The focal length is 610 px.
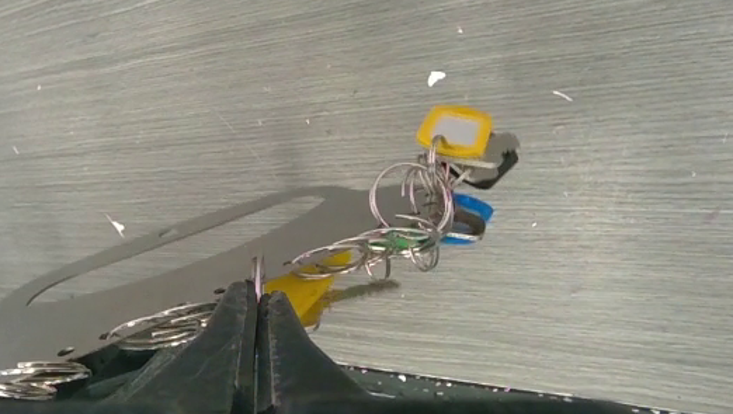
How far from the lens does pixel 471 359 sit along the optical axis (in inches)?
15.35

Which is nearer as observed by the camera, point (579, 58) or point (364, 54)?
point (579, 58)

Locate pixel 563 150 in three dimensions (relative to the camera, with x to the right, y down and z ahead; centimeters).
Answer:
(10.0, -2.8, 33.3)

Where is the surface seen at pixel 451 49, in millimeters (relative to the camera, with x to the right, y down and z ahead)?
(43, -83, 337)

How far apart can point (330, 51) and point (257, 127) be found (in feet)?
0.233

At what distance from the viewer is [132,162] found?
44.1 cm

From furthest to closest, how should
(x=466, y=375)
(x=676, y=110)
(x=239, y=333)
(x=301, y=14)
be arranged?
(x=466, y=375) → (x=301, y=14) → (x=676, y=110) → (x=239, y=333)

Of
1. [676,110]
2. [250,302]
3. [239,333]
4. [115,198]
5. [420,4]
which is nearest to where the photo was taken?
[239,333]

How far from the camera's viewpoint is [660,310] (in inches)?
13.42

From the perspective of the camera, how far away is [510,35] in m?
0.324

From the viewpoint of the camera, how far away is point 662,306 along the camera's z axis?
340 millimetres

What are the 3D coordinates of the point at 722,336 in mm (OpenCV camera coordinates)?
(178, 66, 334)

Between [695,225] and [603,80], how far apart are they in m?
0.084

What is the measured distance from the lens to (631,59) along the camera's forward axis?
1.017 ft

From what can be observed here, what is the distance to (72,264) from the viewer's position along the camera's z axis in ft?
1.597

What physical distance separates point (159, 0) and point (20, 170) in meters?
0.219

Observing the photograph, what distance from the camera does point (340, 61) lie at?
360 millimetres

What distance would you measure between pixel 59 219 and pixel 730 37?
1.549ft

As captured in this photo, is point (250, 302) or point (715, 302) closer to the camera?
point (250, 302)

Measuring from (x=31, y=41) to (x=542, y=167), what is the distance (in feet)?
1.248

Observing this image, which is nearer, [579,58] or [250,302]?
[250,302]

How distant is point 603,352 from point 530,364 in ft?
0.133

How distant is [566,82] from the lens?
32.3 cm
